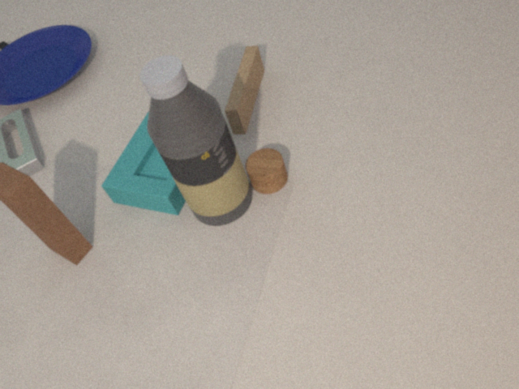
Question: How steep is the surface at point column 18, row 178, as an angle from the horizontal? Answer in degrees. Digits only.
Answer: 0

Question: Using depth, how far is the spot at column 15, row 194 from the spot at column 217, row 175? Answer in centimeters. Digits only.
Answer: 15

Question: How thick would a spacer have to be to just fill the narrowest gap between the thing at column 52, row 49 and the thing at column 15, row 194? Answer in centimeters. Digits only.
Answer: 20

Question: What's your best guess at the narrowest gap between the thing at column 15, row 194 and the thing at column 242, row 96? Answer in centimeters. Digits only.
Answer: 17

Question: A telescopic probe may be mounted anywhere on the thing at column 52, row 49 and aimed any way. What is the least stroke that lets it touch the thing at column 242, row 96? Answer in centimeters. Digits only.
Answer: 21

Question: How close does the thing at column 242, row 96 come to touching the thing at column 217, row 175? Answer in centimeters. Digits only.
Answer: 5

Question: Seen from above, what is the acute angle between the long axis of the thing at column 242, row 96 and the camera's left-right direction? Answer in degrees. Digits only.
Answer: 78

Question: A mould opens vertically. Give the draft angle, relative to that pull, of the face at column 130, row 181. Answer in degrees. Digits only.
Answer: 90

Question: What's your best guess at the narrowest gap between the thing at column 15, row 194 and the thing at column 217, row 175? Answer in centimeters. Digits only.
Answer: 9

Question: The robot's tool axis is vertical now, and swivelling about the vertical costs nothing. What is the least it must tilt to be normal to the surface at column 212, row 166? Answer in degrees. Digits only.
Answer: 90

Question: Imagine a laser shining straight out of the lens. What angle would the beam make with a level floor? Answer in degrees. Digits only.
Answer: 51

